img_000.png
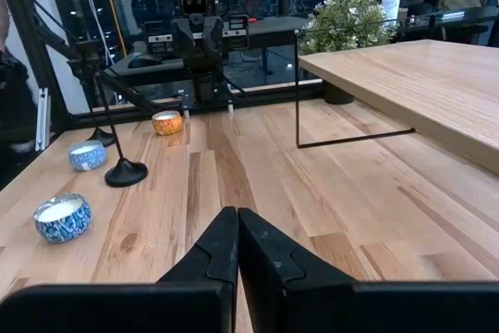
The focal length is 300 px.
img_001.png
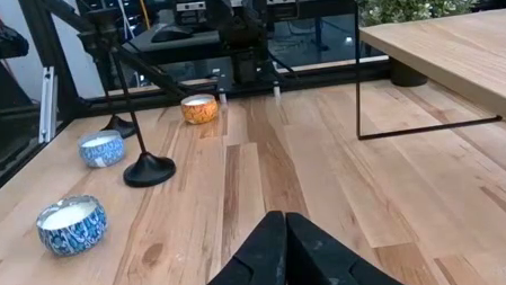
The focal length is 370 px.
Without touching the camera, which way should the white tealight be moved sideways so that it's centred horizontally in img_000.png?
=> Right.
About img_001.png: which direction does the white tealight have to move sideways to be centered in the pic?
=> Right.
